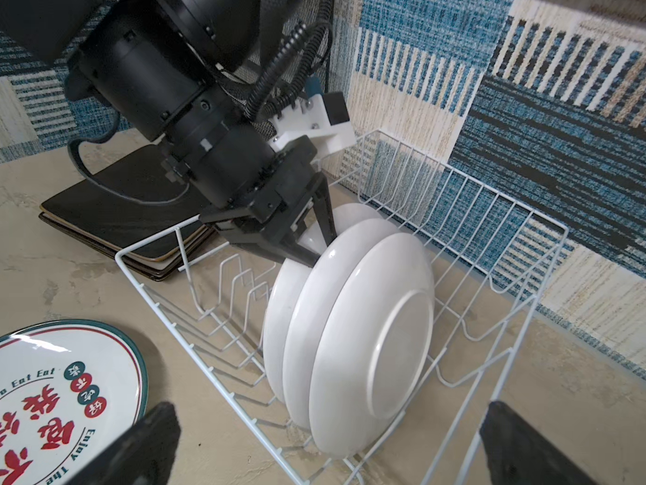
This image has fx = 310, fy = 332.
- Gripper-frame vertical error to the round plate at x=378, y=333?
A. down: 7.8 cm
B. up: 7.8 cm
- A.
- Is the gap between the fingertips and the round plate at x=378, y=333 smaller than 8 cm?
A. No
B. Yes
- A.
